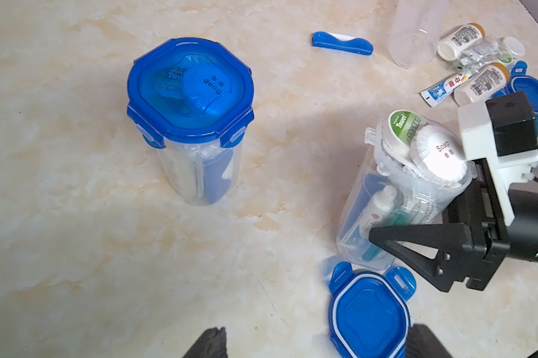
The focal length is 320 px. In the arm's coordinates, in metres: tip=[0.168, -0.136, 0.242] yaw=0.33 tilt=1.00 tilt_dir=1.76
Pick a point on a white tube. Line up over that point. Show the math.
White tube: at (377, 207)
Going straight down, the gripper lands at: (257, 354)
Gap right in the image ~ 0.081 m
Gap up in the image ~ 0.098 m
Image right, in the arm's axes = (cos(yaw), sin(yaw)) = (cos(0.33), sin(0.33)) = (0.946, 0.324)
Image up, in the arm's axes = (-sin(yaw), cos(yaw)) = (-0.324, 0.946)
Move = gap right * image right + gap up * image up = 0.081 * (0.946, 0.324) + 0.098 * (-0.324, 0.946) = (0.045, 0.119) m
Target = tip + move = (0.168, -0.136) + (0.045, 0.119) = (0.213, -0.017) m
Length of the move = sqrt(0.045**2 + 0.119**2) = 0.127 m
Already lined up (within 0.02 m)? 0.127 >= 0.02, so no
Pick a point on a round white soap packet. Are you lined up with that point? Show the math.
Round white soap packet: at (440, 157)
Going straight down, the gripper lands at: (257, 354)
Gap right in the image ~ 0.110 m
Gap up in the image ~ 0.117 m
Image right, in the arm's axes = (cos(yaw), sin(yaw)) = (cos(0.33), sin(0.33)) = (0.946, 0.324)
Image up, in the arm's axes = (-sin(yaw), cos(yaw)) = (-0.324, 0.946)
Move = gap right * image right + gap up * image up = 0.110 * (0.946, 0.324) + 0.117 * (-0.324, 0.946) = (0.066, 0.146) m
Target = tip + move = (0.168, -0.136) + (0.066, 0.146) = (0.234, 0.010) m
Length of the move = sqrt(0.066**2 + 0.146**2) = 0.160 m
Lined up (within 0.02 m)? 0.160 >= 0.02, so no
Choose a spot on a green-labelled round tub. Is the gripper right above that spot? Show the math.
Green-labelled round tub: at (401, 124)
Going straight down, the gripper lands at: (257, 354)
Gap right in the image ~ 0.090 m
Gap up in the image ~ 0.150 m
Image right, in the arm's axes = (cos(yaw), sin(yaw)) = (cos(0.33), sin(0.33)) = (0.946, 0.324)
Image up, in the arm's axes = (-sin(yaw), cos(yaw)) = (-0.324, 0.946)
Move = gap right * image right + gap up * image up = 0.090 * (0.946, 0.324) + 0.150 * (-0.324, 0.946) = (0.037, 0.171) m
Target = tip + move = (0.168, -0.136) + (0.037, 0.171) = (0.205, 0.035) m
Length of the move = sqrt(0.037**2 + 0.171**2) = 0.175 m
Lined up (within 0.02 m)? 0.175 >= 0.02, so no
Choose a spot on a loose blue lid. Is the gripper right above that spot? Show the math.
Loose blue lid: at (370, 320)
Going straight down, the gripper lands at: (257, 354)
Gap right in the image ~ 0.113 m
Gap up in the image ~ 0.029 m
Image right, in the arm's axes = (cos(yaw), sin(yaw)) = (cos(0.33), sin(0.33)) = (0.946, 0.324)
Image up, in the arm's axes = (-sin(yaw), cos(yaw)) = (-0.324, 0.946)
Move = gap right * image right + gap up * image up = 0.113 * (0.946, 0.324) + 0.029 * (-0.324, 0.946) = (0.098, 0.064) m
Target = tip + move = (0.168, -0.136) + (0.098, 0.064) = (0.266, -0.072) m
Length of the move = sqrt(0.098**2 + 0.064**2) = 0.117 m
Lined up (within 0.02 m)? 0.117 >= 0.02, so no
